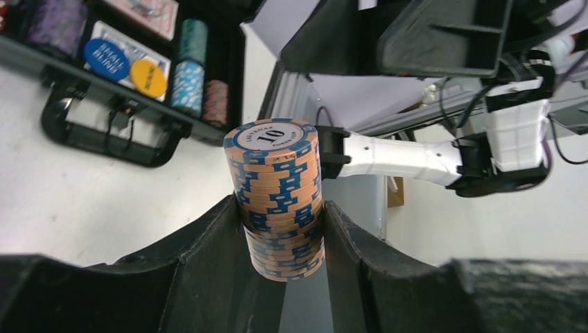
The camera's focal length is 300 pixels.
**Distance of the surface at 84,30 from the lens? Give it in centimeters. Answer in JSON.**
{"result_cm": 32.6}

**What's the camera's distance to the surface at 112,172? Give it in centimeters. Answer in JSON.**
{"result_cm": 34.2}

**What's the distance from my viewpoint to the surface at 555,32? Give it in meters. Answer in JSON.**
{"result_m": 0.240}

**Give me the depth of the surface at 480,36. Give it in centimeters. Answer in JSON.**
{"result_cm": 16.4}

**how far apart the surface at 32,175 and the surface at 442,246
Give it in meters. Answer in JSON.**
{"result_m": 2.250}

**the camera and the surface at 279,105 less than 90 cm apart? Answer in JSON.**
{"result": true}

